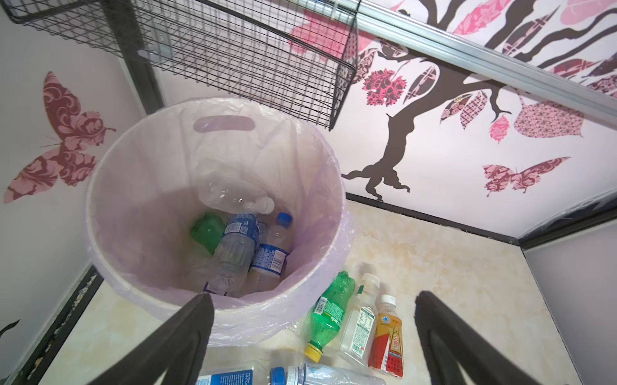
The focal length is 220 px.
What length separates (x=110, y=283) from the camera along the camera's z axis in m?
0.168

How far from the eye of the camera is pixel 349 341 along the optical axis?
39.8 centimetres

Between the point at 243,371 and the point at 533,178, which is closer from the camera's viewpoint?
the point at 243,371

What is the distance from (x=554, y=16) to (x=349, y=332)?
588mm

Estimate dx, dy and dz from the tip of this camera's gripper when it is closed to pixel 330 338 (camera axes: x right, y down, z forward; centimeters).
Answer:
(3.6, 22.7, 31.6)

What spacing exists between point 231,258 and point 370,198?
1.524 ft

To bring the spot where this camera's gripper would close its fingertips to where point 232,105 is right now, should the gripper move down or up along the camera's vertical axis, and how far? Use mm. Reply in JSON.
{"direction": "up", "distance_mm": 158}

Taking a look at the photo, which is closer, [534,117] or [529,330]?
[534,117]

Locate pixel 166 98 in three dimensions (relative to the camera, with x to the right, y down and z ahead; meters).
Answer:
(-0.335, -0.184, 0.496)

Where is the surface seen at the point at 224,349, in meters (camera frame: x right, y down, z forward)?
(-0.158, 0.283, 0.389)

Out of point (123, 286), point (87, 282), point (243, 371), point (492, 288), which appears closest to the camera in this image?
point (123, 286)

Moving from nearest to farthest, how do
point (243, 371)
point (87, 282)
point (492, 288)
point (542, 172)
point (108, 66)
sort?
point (243, 371) → point (108, 66) → point (87, 282) → point (542, 172) → point (492, 288)

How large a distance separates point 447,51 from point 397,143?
22.8cm

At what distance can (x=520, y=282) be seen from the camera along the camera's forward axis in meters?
0.647

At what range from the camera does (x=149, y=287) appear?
0.169 metres

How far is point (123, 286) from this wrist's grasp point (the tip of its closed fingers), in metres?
0.162

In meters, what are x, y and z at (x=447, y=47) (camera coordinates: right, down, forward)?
(0.216, -0.202, 0.343)

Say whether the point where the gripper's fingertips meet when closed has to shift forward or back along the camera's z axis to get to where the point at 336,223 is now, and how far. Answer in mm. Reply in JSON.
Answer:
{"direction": "forward", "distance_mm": 158}

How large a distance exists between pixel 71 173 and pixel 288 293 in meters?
0.438

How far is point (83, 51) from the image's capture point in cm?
33.7

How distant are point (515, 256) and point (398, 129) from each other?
602mm

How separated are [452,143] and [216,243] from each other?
0.584 m

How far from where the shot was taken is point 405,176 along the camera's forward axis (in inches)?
24.95

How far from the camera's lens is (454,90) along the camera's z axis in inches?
16.91

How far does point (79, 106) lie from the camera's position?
1.157 ft

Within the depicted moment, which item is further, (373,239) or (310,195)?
(373,239)

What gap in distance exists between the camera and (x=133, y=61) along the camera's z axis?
411 mm
